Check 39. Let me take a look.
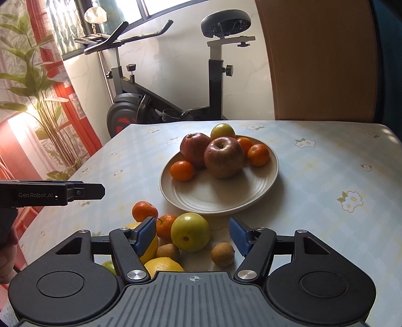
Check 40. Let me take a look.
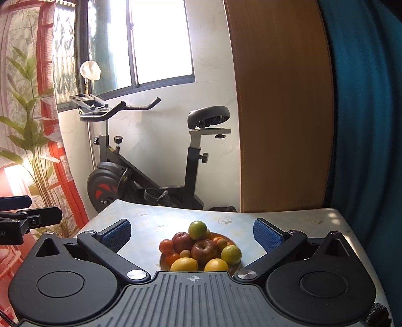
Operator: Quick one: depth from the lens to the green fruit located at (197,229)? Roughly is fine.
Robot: 430 mm
